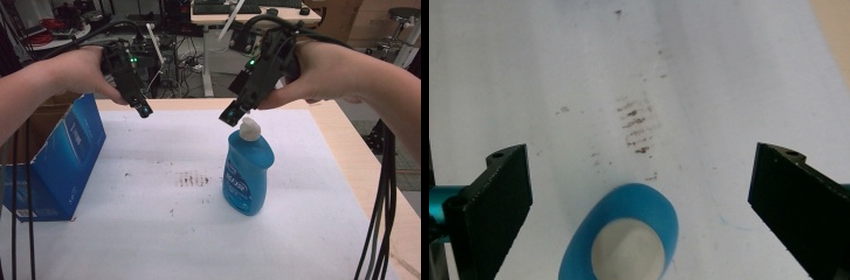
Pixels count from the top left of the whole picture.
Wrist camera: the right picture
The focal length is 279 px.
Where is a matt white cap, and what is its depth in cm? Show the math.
Location: (626, 257)
Endpoints: (592, 256), (663, 256)
Apparent span = 663 - 592 = 71 px
Real span ≈ 3.0 cm
Depth = focal length · real span / apparent span = 279 · 3.0 / 71 = 11.8 cm
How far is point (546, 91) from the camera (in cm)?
33.5
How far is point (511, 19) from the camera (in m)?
0.352
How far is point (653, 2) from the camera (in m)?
0.357
